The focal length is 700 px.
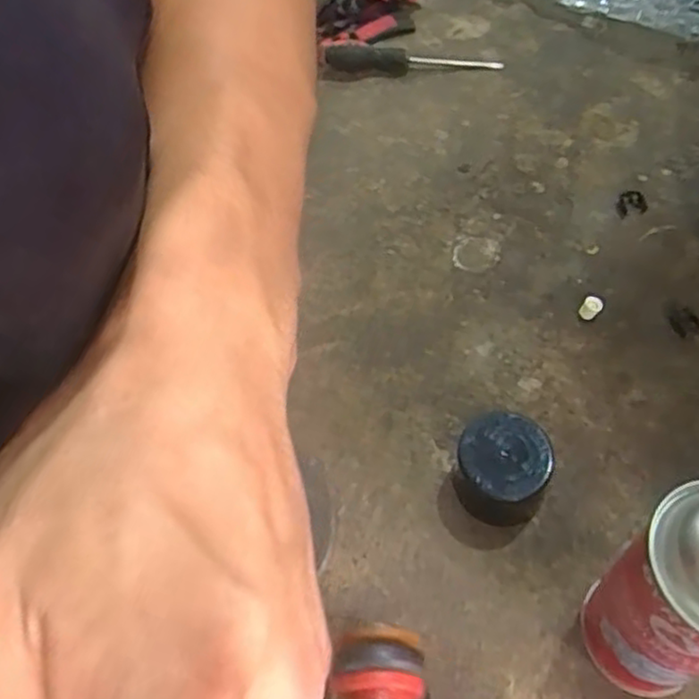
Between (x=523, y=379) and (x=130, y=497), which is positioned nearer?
(x=130, y=497)

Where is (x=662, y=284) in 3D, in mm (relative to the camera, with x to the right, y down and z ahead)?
(250, -52, 546)

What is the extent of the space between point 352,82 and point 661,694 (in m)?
0.596

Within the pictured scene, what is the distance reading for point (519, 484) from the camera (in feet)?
1.431

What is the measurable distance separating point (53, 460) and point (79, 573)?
0.086ft

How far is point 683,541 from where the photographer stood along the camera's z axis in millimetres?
295

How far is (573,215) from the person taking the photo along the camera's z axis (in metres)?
0.593

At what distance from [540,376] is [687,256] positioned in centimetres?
16.7

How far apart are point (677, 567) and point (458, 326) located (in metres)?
0.282

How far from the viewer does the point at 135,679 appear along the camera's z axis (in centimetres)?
12.9

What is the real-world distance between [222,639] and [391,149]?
0.581m

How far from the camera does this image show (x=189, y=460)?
0.157m

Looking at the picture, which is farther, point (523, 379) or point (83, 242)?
point (523, 379)

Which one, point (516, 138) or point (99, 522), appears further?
point (516, 138)

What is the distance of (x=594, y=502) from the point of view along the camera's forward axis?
472 mm

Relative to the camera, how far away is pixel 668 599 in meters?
0.294

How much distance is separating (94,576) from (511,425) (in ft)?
1.154

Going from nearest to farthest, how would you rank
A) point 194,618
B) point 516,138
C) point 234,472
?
point 194,618
point 234,472
point 516,138

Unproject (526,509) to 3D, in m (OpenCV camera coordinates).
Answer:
(0.116, 0.104, 0.466)

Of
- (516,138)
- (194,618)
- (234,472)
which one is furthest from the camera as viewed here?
(516,138)

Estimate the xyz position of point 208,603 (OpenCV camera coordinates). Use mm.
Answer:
(-27, 49, 142)

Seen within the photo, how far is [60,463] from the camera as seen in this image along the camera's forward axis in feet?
0.495

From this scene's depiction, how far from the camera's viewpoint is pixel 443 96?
0.702 meters
